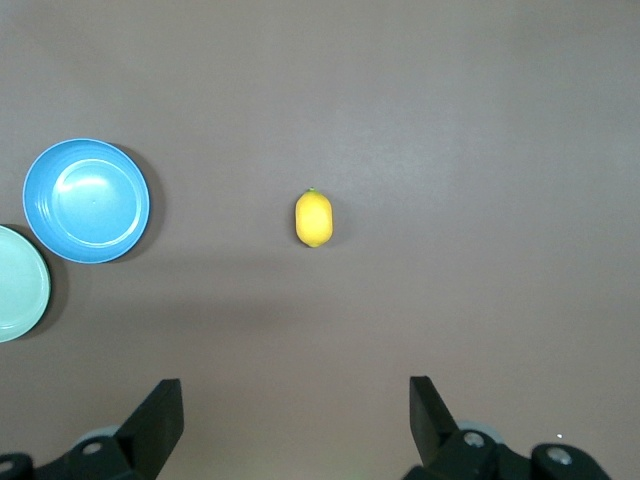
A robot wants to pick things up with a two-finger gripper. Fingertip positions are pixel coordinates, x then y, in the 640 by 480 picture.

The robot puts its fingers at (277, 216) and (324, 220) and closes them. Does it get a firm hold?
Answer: No

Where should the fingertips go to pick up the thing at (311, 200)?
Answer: [[289, 218], [338, 218]]

